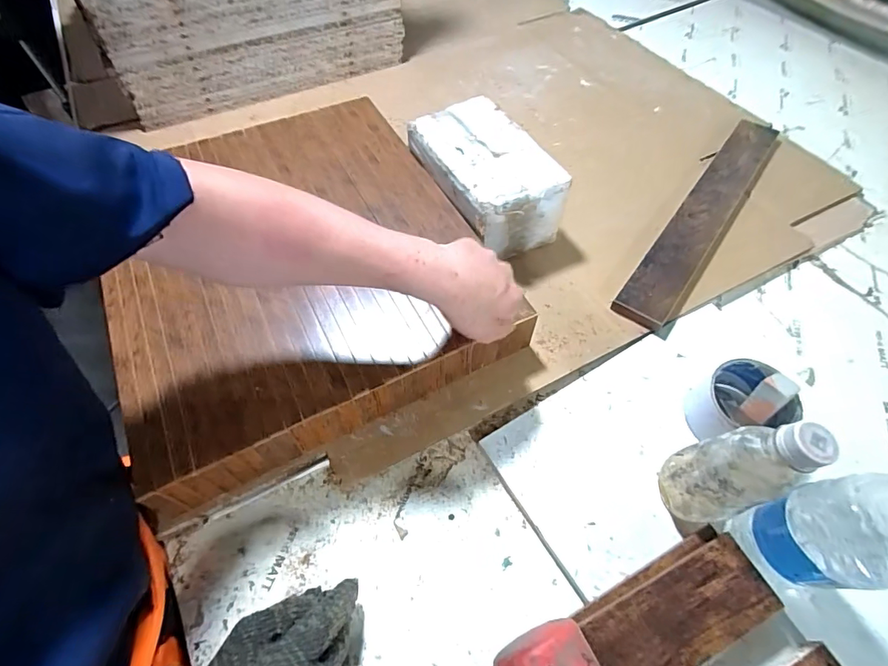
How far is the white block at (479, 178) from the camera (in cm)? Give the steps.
Opposite edges: (445, 108), (551, 242)
True span ≈ 22.4 cm
Span in pixels = √((551 - 445)² + (242 - 108)²) = 171 px
Focal length ≈ 460 px
Distance = focal length · true span / span in pixels = 460 · 22.4 / 171 = 60.3 cm
